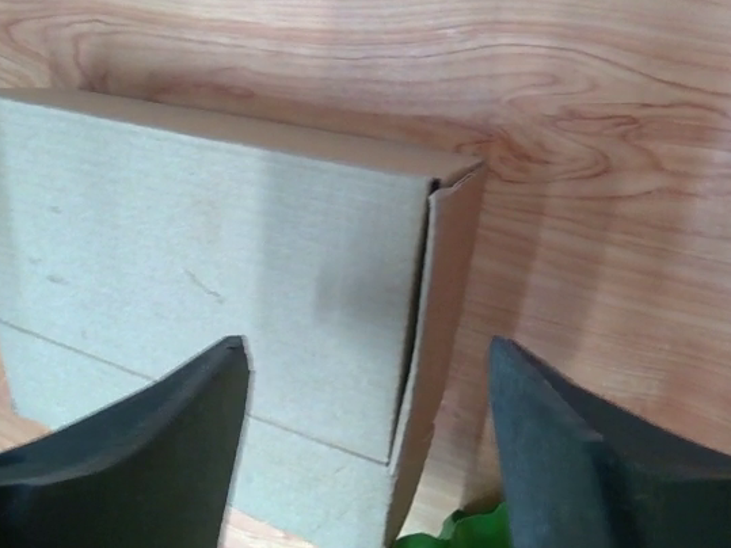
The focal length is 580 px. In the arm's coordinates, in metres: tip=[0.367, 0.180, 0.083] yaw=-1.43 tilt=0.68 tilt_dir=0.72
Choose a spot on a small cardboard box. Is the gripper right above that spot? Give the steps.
Small cardboard box: pixel (183, 227)
Spot straight below the gripper: (369, 329)
Offset right in the image ≈ -0.061 m
Offset up in the image ≈ 0.024 m
Image right, in the arm's axes = (cos(yaw), sin(yaw)) = (cos(-1.43), sin(-1.43)) = (0.140, -0.990)
Image up, in the arm's axes = (-sin(yaw), cos(yaw)) = (0.990, 0.140)
Move = offset right × image right + offset up × image up = -0.061 × (0.140, -0.990) + 0.024 × (0.990, 0.140) = (0.015, 0.064) m
Goal = tip + move = (0.367, 0.180) + (0.015, 0.064) = (0.382, 0.244) m
Length of the move = √(0.015² + 0.064²) = 0.066 m
Lined up (within 0.02 m)? 0.066 ≥ 0.02, so no
